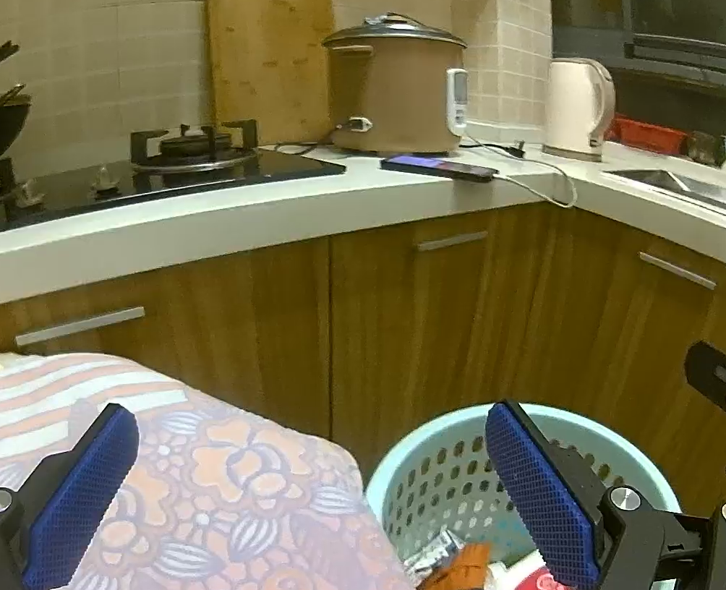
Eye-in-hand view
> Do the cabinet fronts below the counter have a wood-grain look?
Yes, the cabinet fronts have a brown wood-grain look.
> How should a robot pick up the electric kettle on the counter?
Grasp it by its side handle and keep it upright, in case it holds hot water.
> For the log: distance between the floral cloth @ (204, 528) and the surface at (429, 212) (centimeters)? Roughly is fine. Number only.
46
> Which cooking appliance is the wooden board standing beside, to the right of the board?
The rice cooker
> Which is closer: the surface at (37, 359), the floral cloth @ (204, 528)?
floral cloth @ (204, 528)
